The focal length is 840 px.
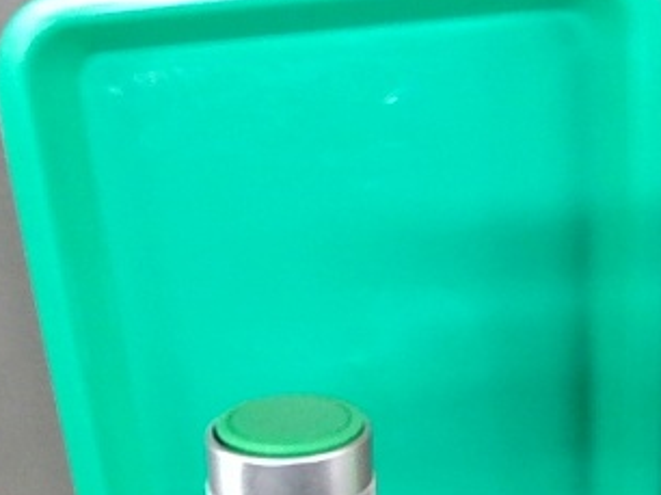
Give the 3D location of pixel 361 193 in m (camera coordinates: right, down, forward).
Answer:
(0.014, -0.023, 0.363)

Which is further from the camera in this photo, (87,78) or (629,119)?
(87,78)

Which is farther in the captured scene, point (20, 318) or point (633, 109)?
point (20, 318)

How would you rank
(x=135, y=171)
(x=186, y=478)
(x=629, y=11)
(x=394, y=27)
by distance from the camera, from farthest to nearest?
1. (x=186, y=478)
2. (x=135, y=171)
3. (x=394, y=27)
4. (x=629, y=11)

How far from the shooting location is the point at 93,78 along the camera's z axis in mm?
362

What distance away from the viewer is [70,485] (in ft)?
1.337

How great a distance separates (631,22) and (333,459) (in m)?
0.245

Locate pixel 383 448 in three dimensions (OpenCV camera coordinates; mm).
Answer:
(25, 95, 387)

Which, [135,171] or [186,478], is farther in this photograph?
[186,478]

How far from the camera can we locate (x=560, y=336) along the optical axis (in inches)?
14.49

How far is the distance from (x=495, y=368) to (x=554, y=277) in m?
0.049

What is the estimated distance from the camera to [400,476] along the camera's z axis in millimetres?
390

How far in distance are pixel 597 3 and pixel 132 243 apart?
21.7 cm

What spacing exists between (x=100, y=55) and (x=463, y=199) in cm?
16.4

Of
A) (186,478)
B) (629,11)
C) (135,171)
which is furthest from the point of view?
(186,478)

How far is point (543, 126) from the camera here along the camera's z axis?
0.350 meters

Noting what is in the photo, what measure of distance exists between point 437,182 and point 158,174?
120mm

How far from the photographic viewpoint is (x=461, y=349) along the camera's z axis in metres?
0.374

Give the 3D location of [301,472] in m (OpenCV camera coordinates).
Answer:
(-0.005, 0.035, 0.129)

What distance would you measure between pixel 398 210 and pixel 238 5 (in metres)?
0.105

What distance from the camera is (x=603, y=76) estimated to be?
338 mm

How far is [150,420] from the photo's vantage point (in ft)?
1.291

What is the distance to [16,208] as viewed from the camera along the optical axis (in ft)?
1.156
